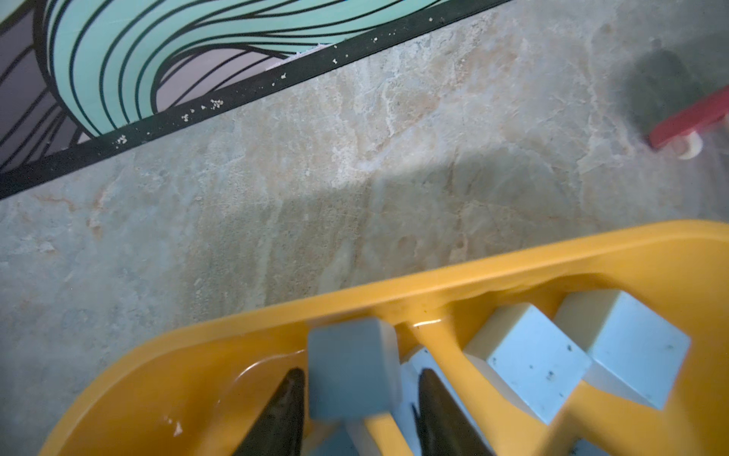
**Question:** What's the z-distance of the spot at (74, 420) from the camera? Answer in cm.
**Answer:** 7.3

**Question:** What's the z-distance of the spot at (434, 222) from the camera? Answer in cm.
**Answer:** 15.0

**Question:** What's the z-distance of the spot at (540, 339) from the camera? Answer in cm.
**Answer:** 10.2

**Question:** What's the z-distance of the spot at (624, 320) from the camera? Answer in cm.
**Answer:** 10.2

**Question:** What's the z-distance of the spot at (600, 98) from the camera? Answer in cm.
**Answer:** 16.6

